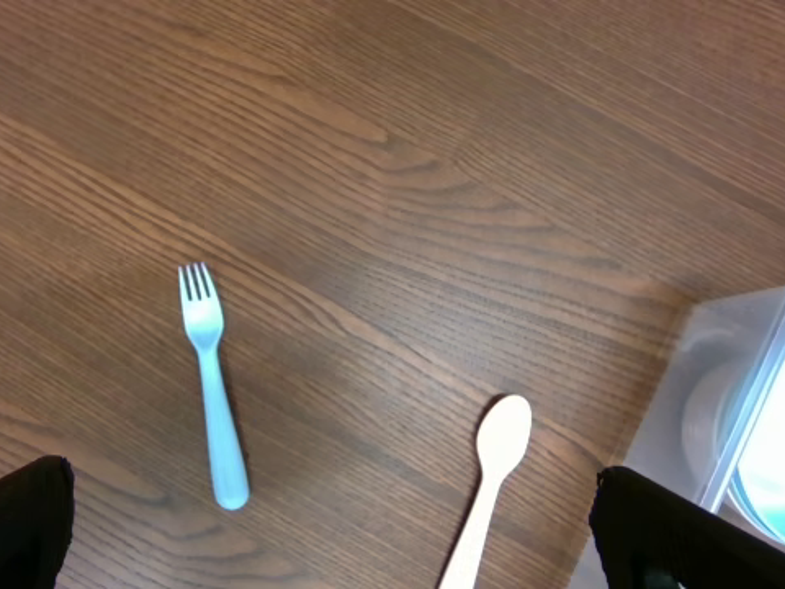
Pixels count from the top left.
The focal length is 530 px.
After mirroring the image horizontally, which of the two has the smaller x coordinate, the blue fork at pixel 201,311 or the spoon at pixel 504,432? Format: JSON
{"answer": "the spoon"}

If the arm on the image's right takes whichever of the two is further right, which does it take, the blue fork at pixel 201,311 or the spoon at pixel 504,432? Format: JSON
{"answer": "the spoon"}

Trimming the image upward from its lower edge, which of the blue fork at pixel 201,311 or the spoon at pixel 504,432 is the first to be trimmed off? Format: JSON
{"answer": "the spoon"}

